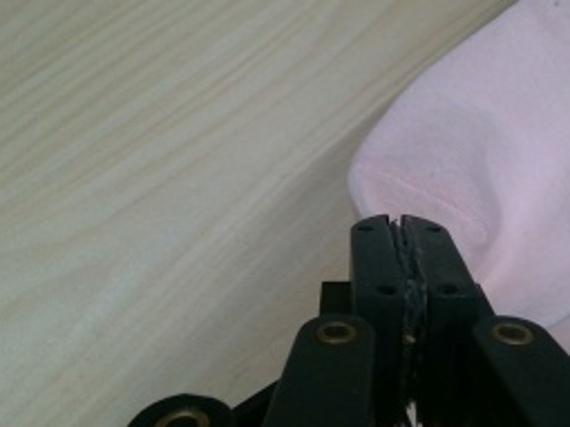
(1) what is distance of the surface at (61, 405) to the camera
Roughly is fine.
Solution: 0.16 m
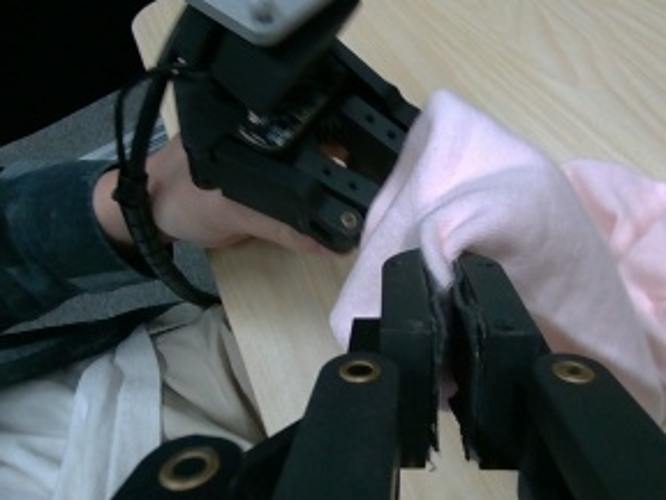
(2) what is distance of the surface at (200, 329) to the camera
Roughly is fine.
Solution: 0.34 m
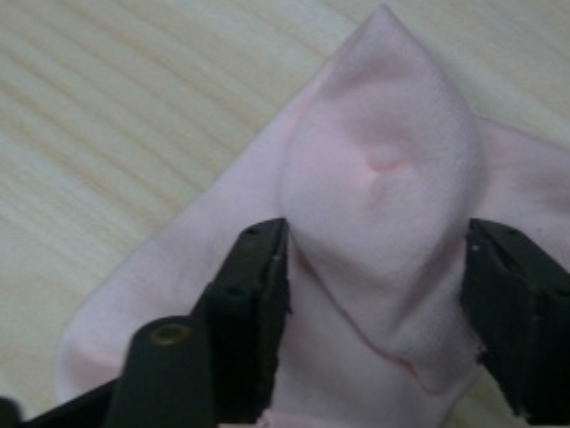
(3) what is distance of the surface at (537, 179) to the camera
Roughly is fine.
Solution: 0.09 m
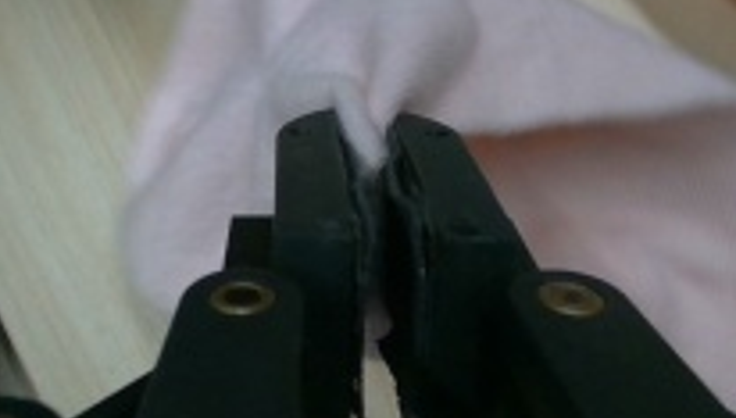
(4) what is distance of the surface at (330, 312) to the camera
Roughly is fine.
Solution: 0.08 m
